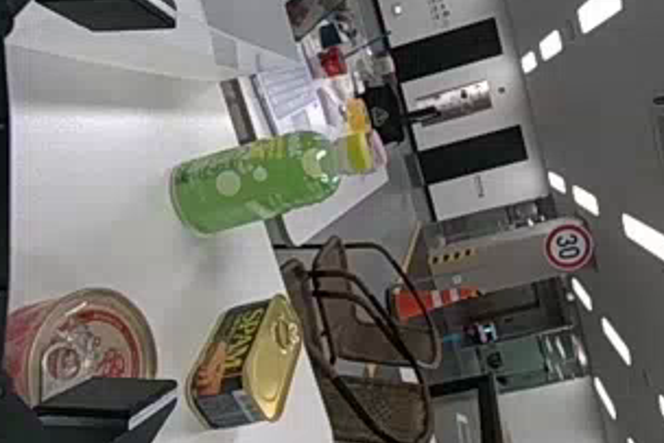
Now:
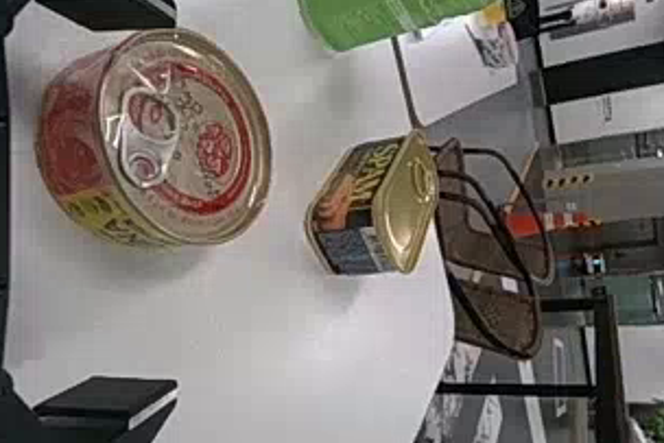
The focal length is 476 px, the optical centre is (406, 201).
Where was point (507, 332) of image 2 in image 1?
[399, 425]
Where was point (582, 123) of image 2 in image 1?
[458, 200]
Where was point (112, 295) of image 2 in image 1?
out of view
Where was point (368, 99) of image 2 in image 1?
[238, 262]
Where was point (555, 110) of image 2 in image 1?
[433, 189]
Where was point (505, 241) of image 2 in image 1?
[391, 332]
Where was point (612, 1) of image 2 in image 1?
[471, 91]
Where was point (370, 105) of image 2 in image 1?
[239, 273]
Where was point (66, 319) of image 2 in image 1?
out of view
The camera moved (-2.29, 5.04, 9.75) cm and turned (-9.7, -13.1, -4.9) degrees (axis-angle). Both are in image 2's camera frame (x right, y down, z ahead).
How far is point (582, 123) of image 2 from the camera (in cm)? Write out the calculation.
Match in image 1: (458, 200)
Lens distortion: small
With the camera's turn undone = (458, 200) rotated by (9.7, 13.1, 4.9) degrees = (578, 126)
Parallax in x = 578 − 582 = -4 px, too small to triangulate
Estimated depth ≈ 750.9 cm
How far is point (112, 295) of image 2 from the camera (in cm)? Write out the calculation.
Match in image 1: out of view, so can't triangulate
Estimated depth ≈ 16.1 cm
